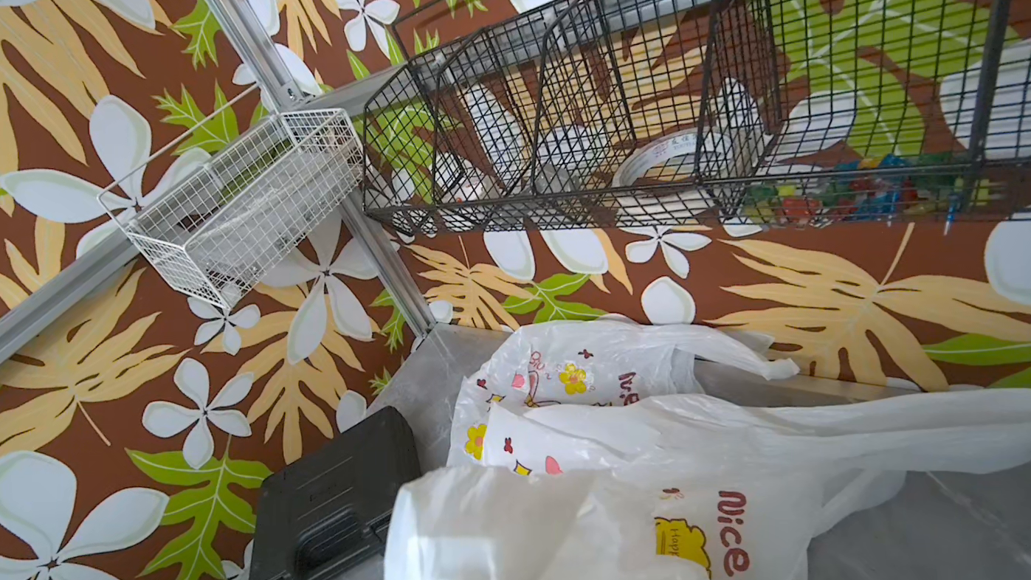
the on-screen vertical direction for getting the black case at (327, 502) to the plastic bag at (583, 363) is up
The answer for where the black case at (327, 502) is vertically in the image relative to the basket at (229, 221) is down.
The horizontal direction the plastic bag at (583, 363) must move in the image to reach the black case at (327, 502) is left.
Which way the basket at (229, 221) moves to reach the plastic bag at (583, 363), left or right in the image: right.
